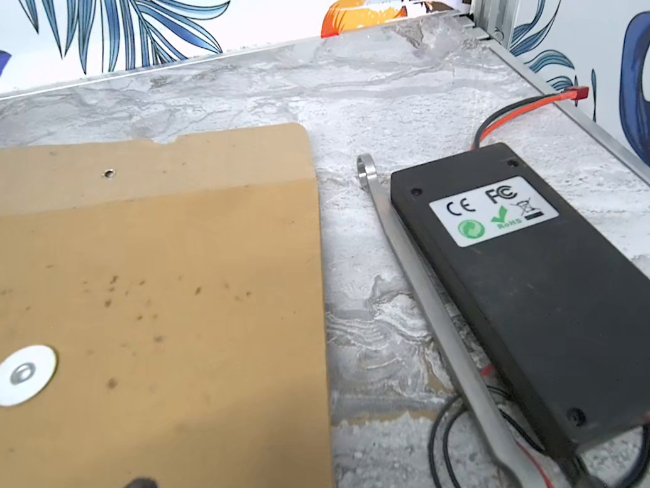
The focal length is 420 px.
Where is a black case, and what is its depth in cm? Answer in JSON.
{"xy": [602, 355], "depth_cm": 15.5}
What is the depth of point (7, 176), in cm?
26.9
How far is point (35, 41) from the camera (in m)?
0.373
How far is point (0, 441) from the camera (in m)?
0.158
